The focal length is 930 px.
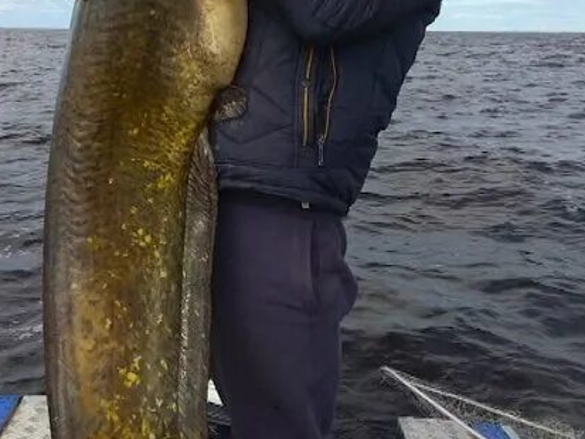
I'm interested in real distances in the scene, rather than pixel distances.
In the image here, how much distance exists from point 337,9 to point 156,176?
686 mm

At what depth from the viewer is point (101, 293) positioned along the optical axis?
8.36 ft

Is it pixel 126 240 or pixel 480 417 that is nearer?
pixel 126 240

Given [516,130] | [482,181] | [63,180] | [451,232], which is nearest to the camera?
[63,180]

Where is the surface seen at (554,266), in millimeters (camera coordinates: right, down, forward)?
(4494, 795, 16294)

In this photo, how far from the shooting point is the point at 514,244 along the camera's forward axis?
58.2 feet

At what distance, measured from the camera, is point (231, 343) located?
2.73 metres

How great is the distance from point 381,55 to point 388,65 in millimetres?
42

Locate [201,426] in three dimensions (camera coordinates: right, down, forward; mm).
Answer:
(-262, 590, 2671)

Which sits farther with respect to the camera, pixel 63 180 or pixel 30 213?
pixel 30 213

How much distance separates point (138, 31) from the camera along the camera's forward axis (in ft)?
8.40

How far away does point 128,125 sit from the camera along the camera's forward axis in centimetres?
257

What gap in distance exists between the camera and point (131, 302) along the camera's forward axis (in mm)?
2555

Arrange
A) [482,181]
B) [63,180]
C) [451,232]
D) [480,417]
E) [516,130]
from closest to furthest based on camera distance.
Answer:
[63,180] < [480,417] < [451,232] < [482,181] < [516,130]

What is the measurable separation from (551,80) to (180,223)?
4876cm

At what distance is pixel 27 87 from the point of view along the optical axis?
38511 millimetres

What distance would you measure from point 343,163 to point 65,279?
0.85 meters

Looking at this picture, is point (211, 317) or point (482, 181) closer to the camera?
point (211, 317)

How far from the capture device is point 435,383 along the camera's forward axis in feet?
37.2

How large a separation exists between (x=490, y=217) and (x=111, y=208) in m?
17.8

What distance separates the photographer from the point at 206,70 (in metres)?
2.60

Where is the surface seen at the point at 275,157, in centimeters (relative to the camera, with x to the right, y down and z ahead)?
(-5, -18, 263)

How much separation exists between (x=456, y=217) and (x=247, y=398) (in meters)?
17.2
